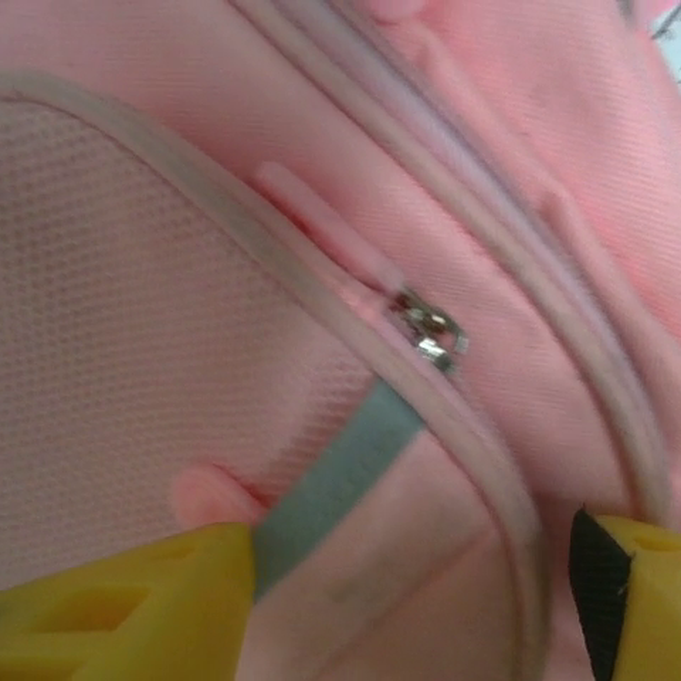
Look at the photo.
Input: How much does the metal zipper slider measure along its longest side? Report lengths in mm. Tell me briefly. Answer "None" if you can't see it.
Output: Somewhere around 13 mm.
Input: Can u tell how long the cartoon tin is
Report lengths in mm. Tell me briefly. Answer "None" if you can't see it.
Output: None
